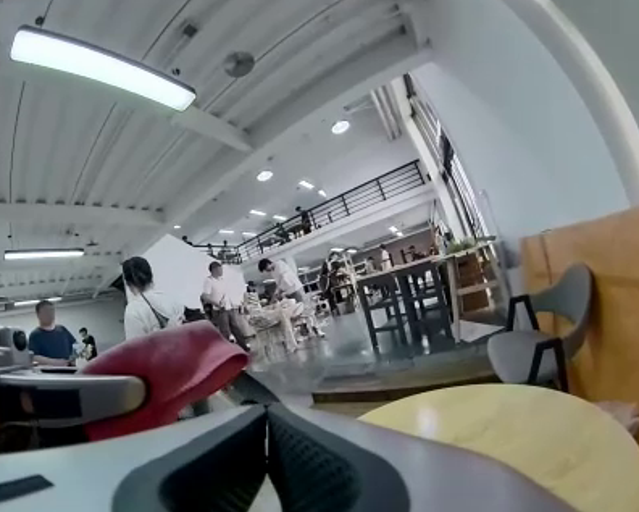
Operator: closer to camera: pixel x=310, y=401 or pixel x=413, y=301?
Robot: pixel x=310, y=401
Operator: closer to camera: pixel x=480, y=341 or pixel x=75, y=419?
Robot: pixel x=75, y=419
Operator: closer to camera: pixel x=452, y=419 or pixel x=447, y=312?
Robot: pixel x=452, y=419
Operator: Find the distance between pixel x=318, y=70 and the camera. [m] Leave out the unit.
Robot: 2.02
